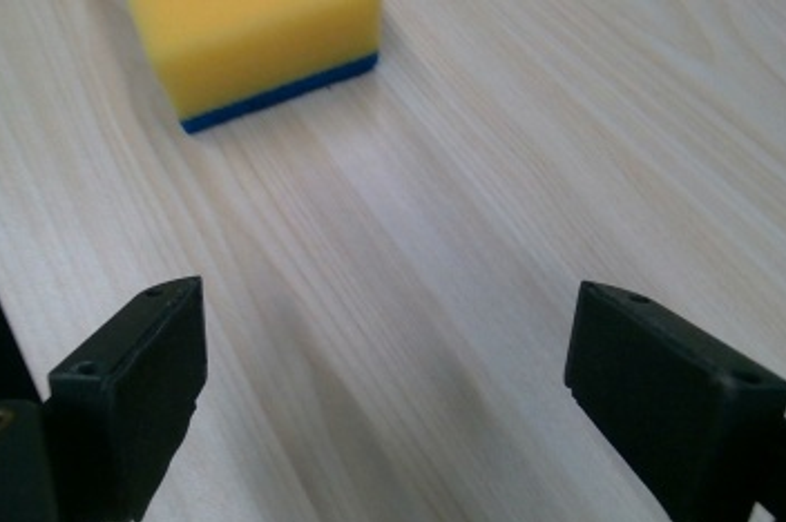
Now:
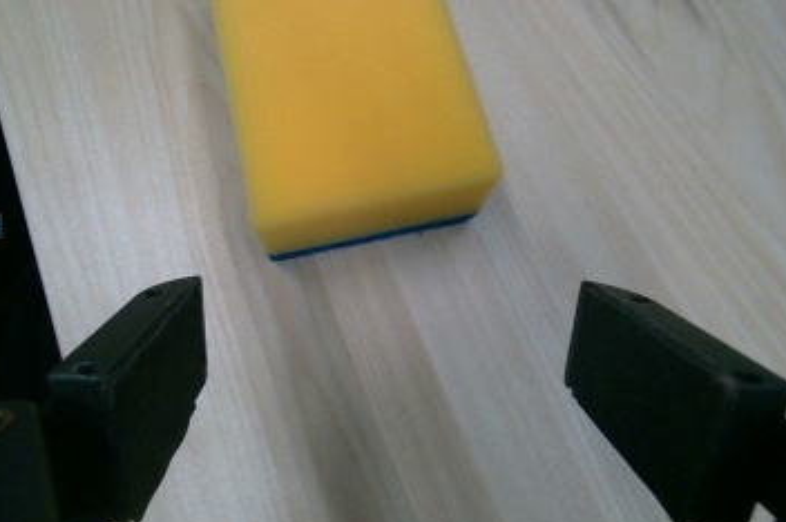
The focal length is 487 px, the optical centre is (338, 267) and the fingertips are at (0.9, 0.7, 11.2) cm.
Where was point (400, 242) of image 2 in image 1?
[314, 101]
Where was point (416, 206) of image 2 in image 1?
[313, 39]
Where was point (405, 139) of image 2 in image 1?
out of view
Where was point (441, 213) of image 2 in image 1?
[340, 52]
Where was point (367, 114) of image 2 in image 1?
out of view
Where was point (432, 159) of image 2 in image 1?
out of view
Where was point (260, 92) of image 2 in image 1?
out of view
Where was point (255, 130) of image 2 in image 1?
out of view
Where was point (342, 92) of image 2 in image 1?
out of view
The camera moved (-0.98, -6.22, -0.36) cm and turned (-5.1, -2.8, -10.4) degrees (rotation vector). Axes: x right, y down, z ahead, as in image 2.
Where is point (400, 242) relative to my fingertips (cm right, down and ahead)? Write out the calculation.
Same point in image 1: (314, 101)
Lens distortion: small
Corrected for the turn = (314, 101) rotated by (5.1, 2.8, 10.4) degrees = (373, 52)
Parallax in y = 52 − 242 = -190 px
Pixels from centre = 52 − 267 = -215 px
Depth = (focal length × move down − pixels from centre × move ahead) ÷ parallax = (487 × (-6.22) − (-215) × (-0.36)) ÷ (-190) = (-3029.14 − 77.4) ÷ (-190) = -3106.54 ÷ (-190) = 16.4 cm
Right of the camera = (x − centre x) × depth ÷ focal length = (400 − 338) × 16.4 ÷ 487 = 2.1 cm
Down from the camera = (y − centre y) × depth ÷ focal length = (242 − 267) × 16.4 ÷ 487 = -0.8 cm
Offset = (right, down, depth) − fingertips = (2.1, -0.8, 16.4) − (0.9, 0.7, 11.2) = (1.2, -1.5, 5.2) cm
Would the fingertips close on that exact spot? no
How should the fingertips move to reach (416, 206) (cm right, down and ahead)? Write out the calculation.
Same point in image 1: (313, 39)
Lens distortion: small
Corrected for the turn = (313, 39) rotated by (5.1, 2.8, 10.4) degrees = (384, -15)
Parallax in y = -15 − 206 = -221 px
Pixels from centre = -15 − 267 = -282 px
Depth = (focal length × move down − pixels from centre × move ahead) ÷ parallax = (487 × (-6.22) − (-282) × (-0.36)) ÷ (-221) = (-3029.14 − 101.52) ÷ (-221) = -3130.66 ÷ (-221) = 14.2 cm
Right of the camera = (x − centre x) × depth ÷ focal length = (416 − 338) × 14.2 ÷ 487 = 2.3 cm
Down from the camera = (y − centre y) × depth ÷ focal length = (206 − 267) × 14.2 ÷ 487 = -1.8 cm
Offset = (right, down, depth) − fingertips = (2.3, -1.8, 14.2) − (0.9, 0.7, 11.2) = (1.4, -2.5, 3.0) cm
Would the fingertips close on that exact spot? no
